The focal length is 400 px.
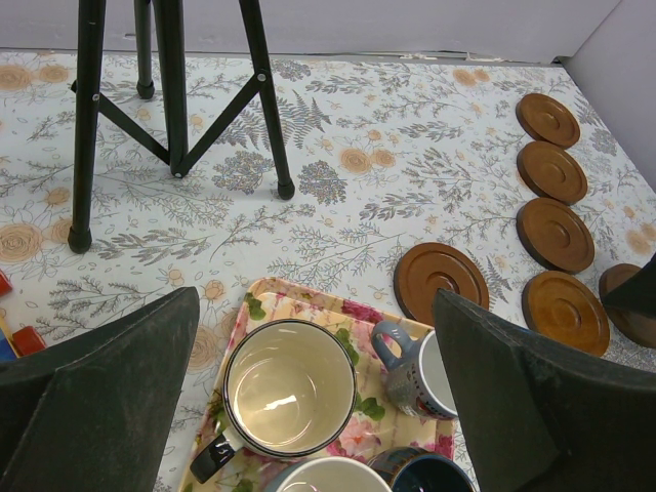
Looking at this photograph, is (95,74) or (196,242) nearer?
(95,74)

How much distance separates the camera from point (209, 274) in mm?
381

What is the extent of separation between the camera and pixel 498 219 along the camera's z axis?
0.514 m

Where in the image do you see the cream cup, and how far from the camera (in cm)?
[290, 390], 34.1 cm

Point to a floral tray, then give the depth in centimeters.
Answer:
[261,287], 38.1 centimeters

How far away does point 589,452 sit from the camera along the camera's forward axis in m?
0.065

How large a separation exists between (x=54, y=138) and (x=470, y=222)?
0.474 metres

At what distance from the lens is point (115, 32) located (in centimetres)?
48.6

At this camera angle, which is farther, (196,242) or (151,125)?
(151,125)

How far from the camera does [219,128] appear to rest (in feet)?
1.136

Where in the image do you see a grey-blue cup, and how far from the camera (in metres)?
(415,374), 0.298 metres

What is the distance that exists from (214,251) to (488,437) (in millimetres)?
328

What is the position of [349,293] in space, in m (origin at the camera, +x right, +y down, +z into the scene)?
(0.029, 0.045, 0.410)

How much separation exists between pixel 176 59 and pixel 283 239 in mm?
192

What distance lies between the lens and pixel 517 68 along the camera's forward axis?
702mm

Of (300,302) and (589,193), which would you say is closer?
(300,302)

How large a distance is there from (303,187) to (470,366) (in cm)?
36.3

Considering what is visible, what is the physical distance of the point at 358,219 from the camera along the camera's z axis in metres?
0.456

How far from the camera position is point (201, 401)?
0.329 m

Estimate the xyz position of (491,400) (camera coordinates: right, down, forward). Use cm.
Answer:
(4.3, 3.8, 10.1)
